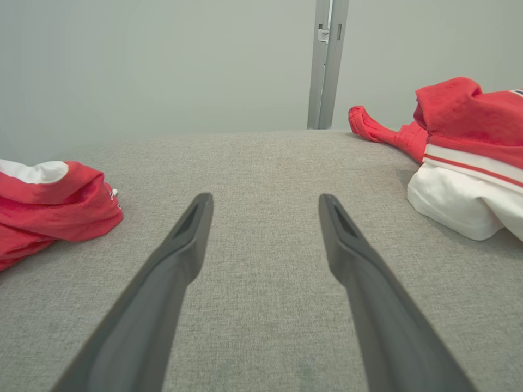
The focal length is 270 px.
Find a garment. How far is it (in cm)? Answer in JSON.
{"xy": [510, 175], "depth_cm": 20.2}
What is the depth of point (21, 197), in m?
0.206
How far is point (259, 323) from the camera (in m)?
0.179
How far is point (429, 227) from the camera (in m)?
0.238
